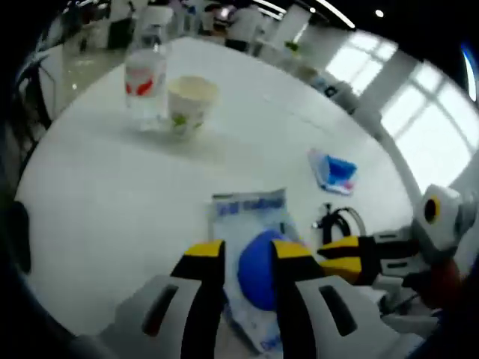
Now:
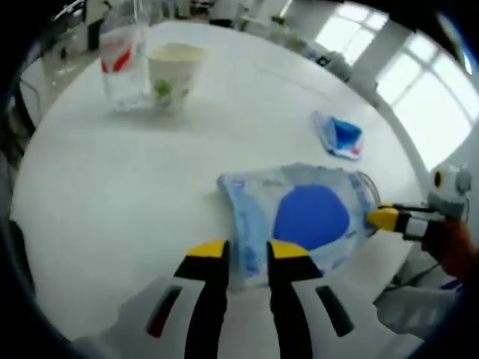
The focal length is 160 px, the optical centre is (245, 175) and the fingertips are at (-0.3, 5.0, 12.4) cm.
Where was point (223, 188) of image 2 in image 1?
[216, 208]
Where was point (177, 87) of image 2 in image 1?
[191, 120]
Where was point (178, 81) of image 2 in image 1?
[193, 115]
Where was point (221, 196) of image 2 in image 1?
[215, 214]
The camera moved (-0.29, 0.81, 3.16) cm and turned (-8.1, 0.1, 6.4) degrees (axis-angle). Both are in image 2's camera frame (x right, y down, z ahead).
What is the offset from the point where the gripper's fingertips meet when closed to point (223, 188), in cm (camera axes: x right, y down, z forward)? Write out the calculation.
Match in image 1: (216, 208)
Lens distortion: small
Corrected for the turn = (216, 208) rotated by (8.1, -0.1, -6.4) degrees = (219, 188)
Parallax in x = 219 - 223 = -4 px, too small to triangulate
Depth by eye: about 14.5 cm
Right of the camera = (x - centre x) * depth / focal length = (223 - 245) * 14.5 / 160 = -2.0 cm
Down from the camera = (y - centre y) * depth / focal length = (188 - 175) * 14.5 / 160 = 1.2 cm
Offset = (right, down, depth) - fingertips = (-2.0, 1.2, 14.5) - (-0.3, 5.0, 12.4) = (-1.7, -3.8, 2.1) cm
Is that point where the fingertips would close? no
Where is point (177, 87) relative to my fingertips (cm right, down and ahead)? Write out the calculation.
Match in image 1: (191, 120)
Lens distortion: too large to triangulate
Depth by eye: about 14.0 cm
Right of the camera: about -7.3 cm
Down from the camera: about -9.5 cm
Offset = (right, down, depth) - fingertips = (-7.3, -9.5, 14.0) - (-0.3, 5.0, 12.4) = (-7.0, -14.5, 1.6) cm
Is that point where the fingertips would close? no
